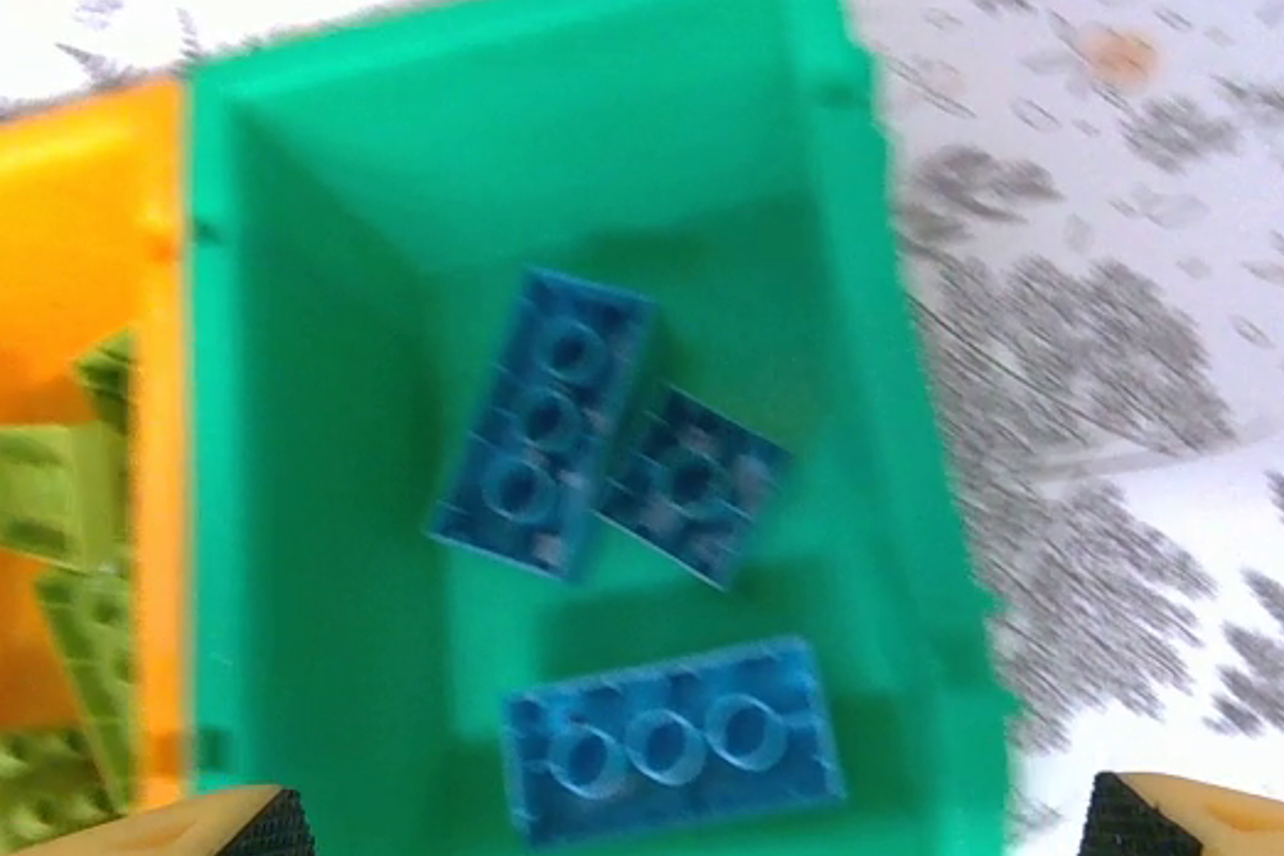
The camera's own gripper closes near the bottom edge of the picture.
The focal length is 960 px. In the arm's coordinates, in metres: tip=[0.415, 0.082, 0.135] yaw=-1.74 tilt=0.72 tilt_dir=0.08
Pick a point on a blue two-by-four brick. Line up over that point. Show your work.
Blue two-by-four brick: pixel (709, 736)
Where the gripper would land: (798, 766)
Error right in the image ≈ -0.017 m
Error up in the image ≈ 0.005 m
Image right, in the arm's axes = (cos(yaw), sin(yaw)) = (cos(-1.74), sin(-1.74)) = (-0.168, -0.986)
Image up, in the arm's axes = (-sin(yaw), cos(yaw)) = (0.986, -0.168)
Move = error right × image right + error up × image up = -0.017 × (-0.168, -0.986) + 0.005 × (0.986, -0.168) = (0.008, 0.016) m
Target = tip + move = (0.415, 0.082) + (0.008, 0.016) = (0.423, 0.098) m
Distance to move = √(0.008² + 0.016²) = 0.018 m
Lined up before moving (within 0.02 m)? 0.018 < 0.02, so yes
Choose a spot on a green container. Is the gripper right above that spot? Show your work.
Green container: pixel (648, 126)
Where the gripper would land: (798, 766)
Error right in the image ≈ -0.023 m
Error up in the image ≈ 0.127 m
Image right, in the arm's axes = (cos(yaw), sin(yaw)) = (cos(-1.74), sin(-1.74)) = (-0.168, -0.986)
Image up, in the arm's axes = (-sin(yaw), cos(yaw)) = (0.986, -0.168)
Move = error right × image right + error up × image up = -0.023 × (-0.168, -0.986) + 0.127 × (0.986, -0.168) = (0.129, 0.001) m
Target = tip + move = (0.415, 0.082) + (0.129, 0.001) = (0.544, 0.083) m
Distance to move = √(0.129² + 0.001²) = 0.129 m
Lined up (within 0.02 m)? 0.129 ≥ 0.02, so no
